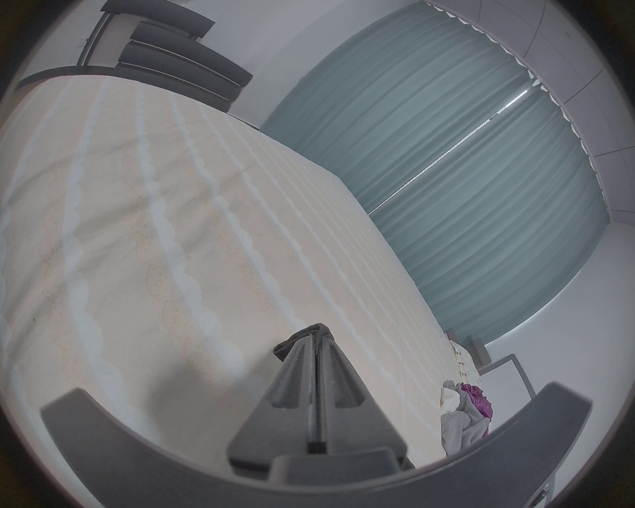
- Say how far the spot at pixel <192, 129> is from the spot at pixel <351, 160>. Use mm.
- About 1408 millimeters
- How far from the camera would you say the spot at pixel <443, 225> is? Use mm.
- About 1162 millimeters
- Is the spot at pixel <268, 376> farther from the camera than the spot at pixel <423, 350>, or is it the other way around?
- The spot at pixel <423, 350>
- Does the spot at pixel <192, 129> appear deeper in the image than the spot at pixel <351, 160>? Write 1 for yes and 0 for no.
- 0
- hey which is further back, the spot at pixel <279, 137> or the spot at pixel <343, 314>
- The spot at pixel <279, 137>
